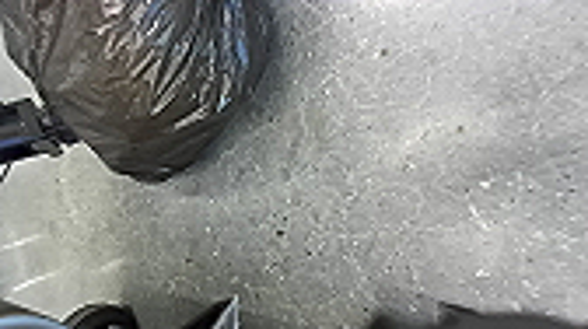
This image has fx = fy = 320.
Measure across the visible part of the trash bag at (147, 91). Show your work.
True size ~ 20.8 cm
Opposite edges: (40, 91), (250, 91)
Size in the image = 250 - 40 = 210 px
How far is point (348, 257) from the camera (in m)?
0.34
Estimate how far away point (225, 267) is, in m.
0.46
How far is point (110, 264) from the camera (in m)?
0.66
